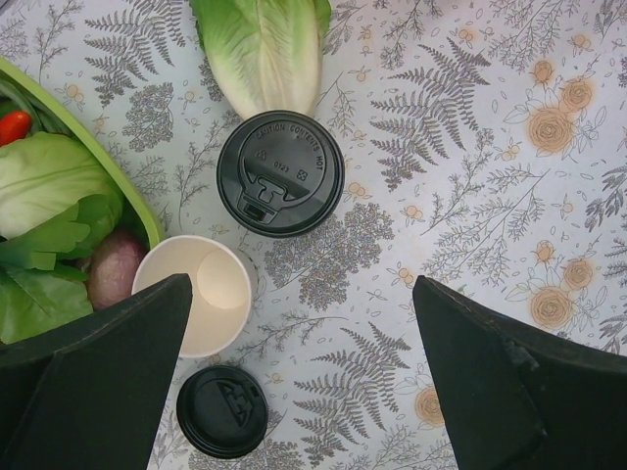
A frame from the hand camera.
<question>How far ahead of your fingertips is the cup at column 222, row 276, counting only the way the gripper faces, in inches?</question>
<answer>about 5.1 in</answer>
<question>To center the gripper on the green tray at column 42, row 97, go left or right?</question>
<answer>left</answer>
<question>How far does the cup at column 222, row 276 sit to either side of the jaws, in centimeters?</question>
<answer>8.1 cm left</answer>
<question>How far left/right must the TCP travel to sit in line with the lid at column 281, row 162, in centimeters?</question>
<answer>1.6 cm left</answer>
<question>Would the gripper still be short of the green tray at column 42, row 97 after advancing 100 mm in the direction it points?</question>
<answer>yep</answer>
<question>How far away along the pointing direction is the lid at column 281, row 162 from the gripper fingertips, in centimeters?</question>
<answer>about 12.6 cm</answer>
